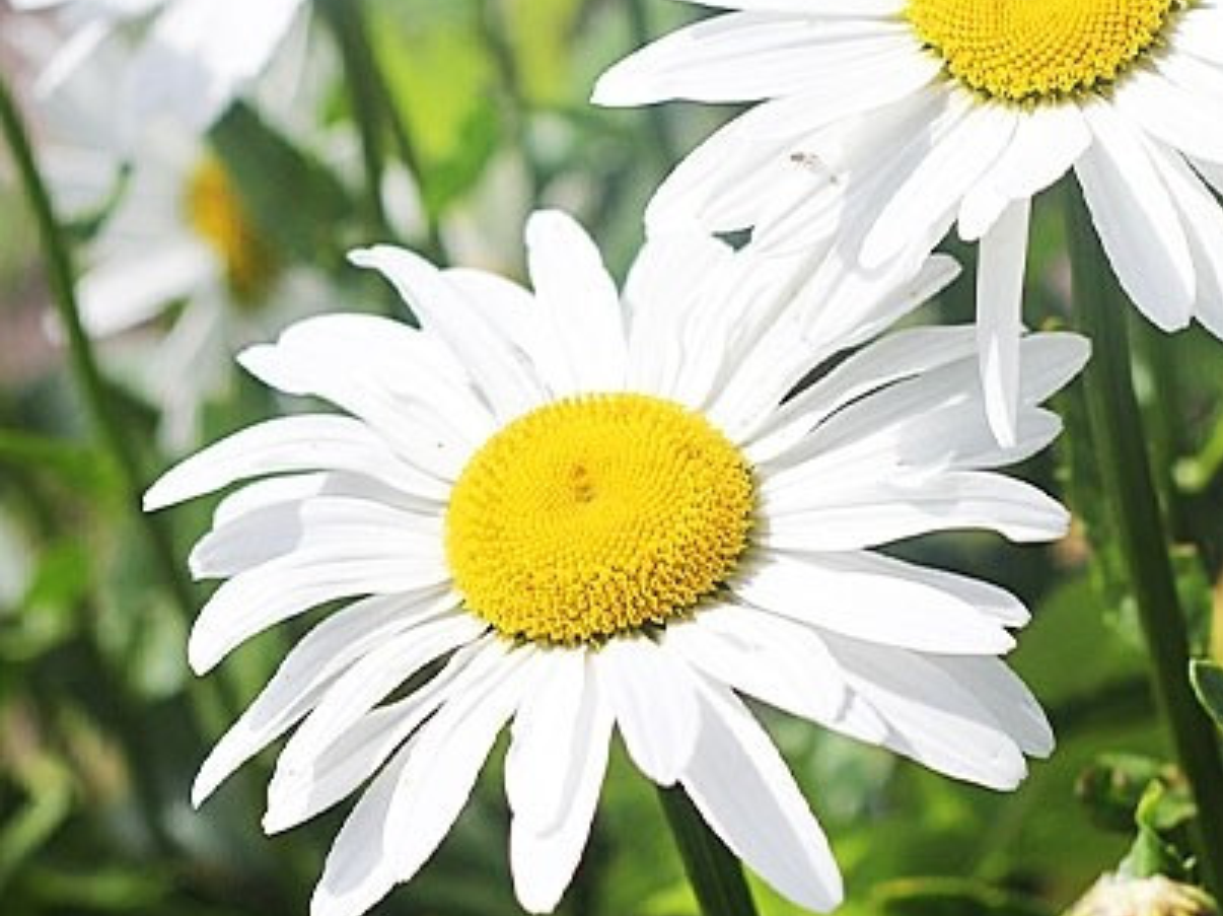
1. How far is the green stem at pixel (x=1154, y=570) from where the picture was taken? Use a full sentence.
From the viewpoint of this photo, the green stem at pixel (x=1154, y=570) is 0.351 metres away.
2. Give me the depth of the daisy flower at pixel (x=613, y=552). Use a full sentence.
The image puts the daisy flower at pixel (x=613, y=552) at a depth of 0.329 metres.
3. Point (x=1200, y=241) is how far from the camera? Use a full sentence.
Seen from the camera, point (x=1200, y=241) lies at a depth of 0.329 metres.
4. Not the pixel distance, the real one: how far is the yellow disc floret at pixel (x=597, y=518) from the green stem at pixel (x=1154, y=570)? Use a full sentence.
A straight line from the yellow disc floret at pixel (x=597, y=518) to the green stem at pixel (x=1154, y=570) would be 0.050 metres long.
5. Give me the range from the camera to the yellow disc floret at pixel (x=597, y=518). Use a full sentence.
The yellow disc floret at pixel (x=597, y=518) has a depth from the camera of 0.330 metres.
